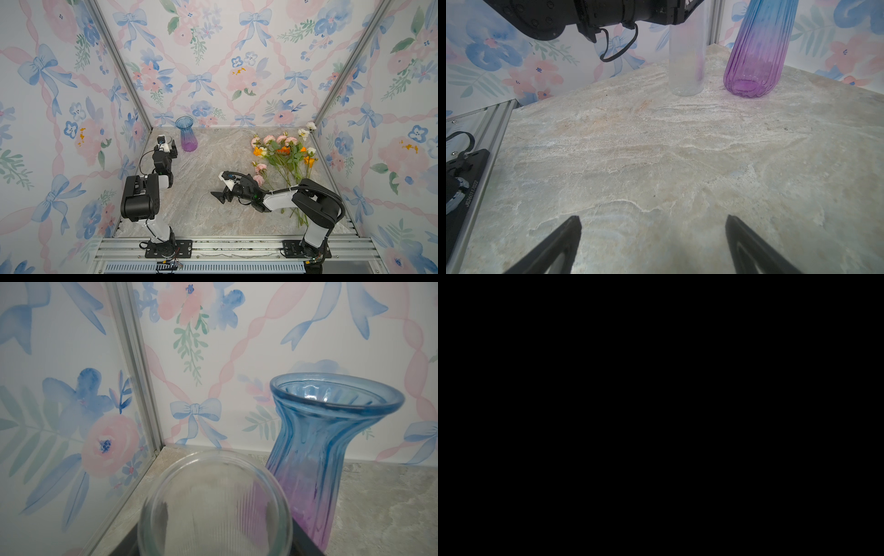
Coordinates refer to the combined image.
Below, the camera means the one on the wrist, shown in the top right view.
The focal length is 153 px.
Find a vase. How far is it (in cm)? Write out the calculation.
Location: (756, 59)
Opposite edges: (736, 39), (786, 52)
Size in the image = sqrt((786 - 736)^2 + (52 - 39)^2) = 52 px
Physical size: about 9.4 cm
Depth = focal length * physical size / size in the image = 153 * 9.4 / 52 = 27.7 cm
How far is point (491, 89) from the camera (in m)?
0.422
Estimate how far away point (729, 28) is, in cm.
55.5
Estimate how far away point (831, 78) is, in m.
0.371
